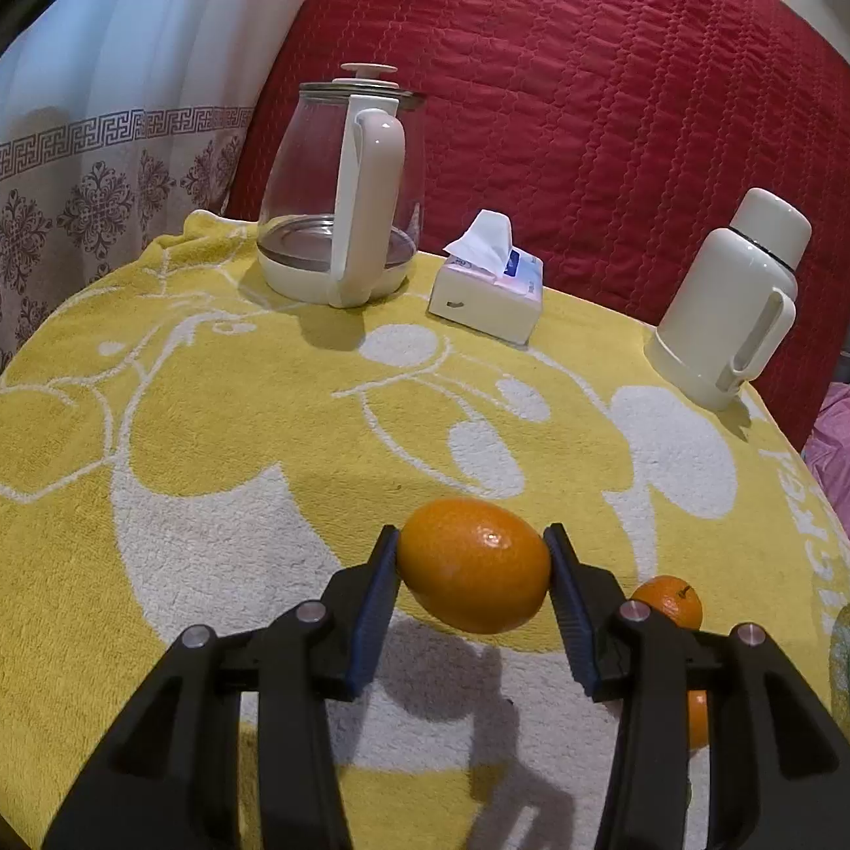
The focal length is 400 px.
> Would you mind estimating how wide the tissue box is in millimeters?
88
> How far is the yellow towel-covered table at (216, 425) from the tissue box at (487, 288) in millimeters?
236
> Which object lies further away from the lens, the red quilted backing or the white thermos?
red quilted backing
